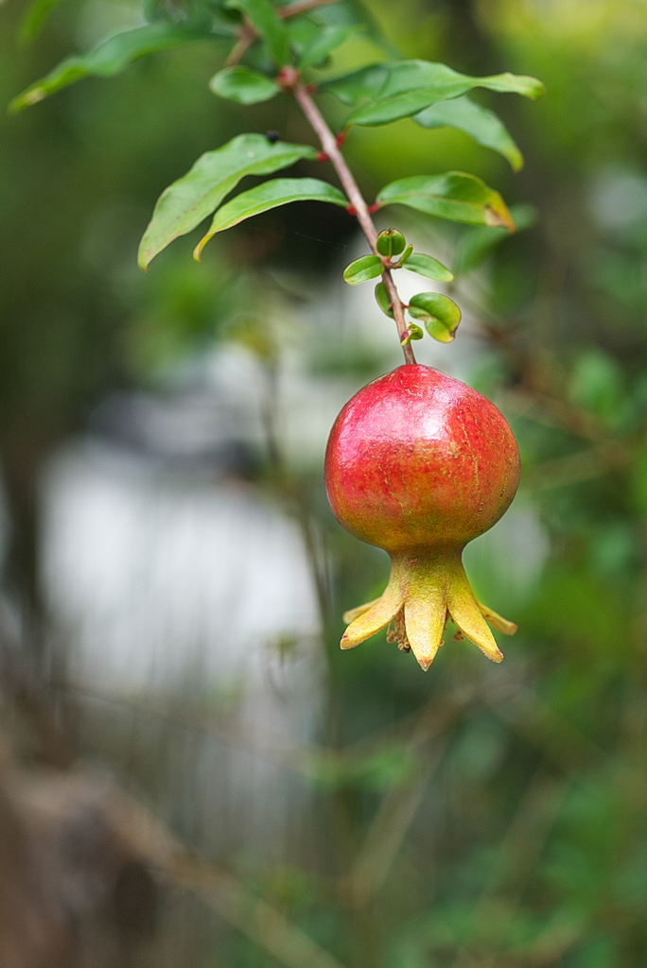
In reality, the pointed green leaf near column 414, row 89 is 1.4 cm wide.
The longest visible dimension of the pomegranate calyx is 3.9 cm.
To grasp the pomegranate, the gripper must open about 4.0 cm.
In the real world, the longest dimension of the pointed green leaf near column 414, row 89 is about 5.7 cm.
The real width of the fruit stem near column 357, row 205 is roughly 0.3 cm.
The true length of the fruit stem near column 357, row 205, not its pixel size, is 7.5 cm.
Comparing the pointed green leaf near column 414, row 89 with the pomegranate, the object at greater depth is the pointed green leaf.
